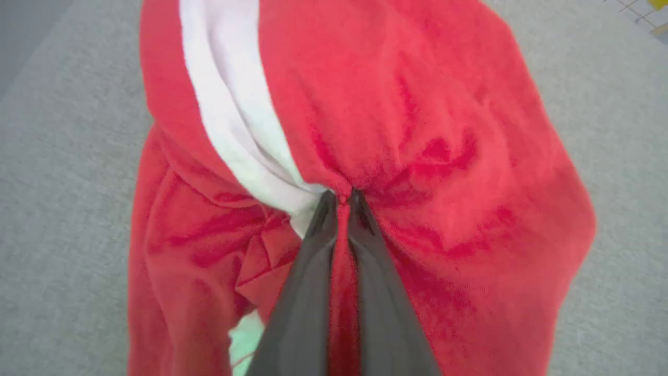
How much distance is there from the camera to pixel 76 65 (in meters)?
0.141

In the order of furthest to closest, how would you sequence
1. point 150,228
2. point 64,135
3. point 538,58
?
point 538,58, point 64,135, point 150,228

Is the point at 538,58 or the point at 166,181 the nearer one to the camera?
the point at 166,181

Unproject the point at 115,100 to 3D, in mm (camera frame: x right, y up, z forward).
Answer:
(-120, 42, 135)

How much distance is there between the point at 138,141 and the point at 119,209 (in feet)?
0.118

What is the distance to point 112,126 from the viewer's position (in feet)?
0.433

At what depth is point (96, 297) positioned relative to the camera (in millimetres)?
113

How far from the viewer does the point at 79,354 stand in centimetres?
10.8

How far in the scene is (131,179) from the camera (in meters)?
0.125

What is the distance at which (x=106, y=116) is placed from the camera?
13.3cm

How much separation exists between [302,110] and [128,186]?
0.098 meters

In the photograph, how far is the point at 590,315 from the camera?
0.404ft

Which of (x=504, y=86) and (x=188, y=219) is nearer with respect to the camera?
(x=188, y=219)

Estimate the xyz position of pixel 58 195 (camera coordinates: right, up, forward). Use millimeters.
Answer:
(-142, -10, 124)

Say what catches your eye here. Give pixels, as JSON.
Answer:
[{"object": "red garment", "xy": [443, 130]}]

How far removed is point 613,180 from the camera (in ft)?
0.458

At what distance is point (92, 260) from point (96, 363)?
4.7 cm

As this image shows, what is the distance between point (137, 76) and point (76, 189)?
0.068 metres
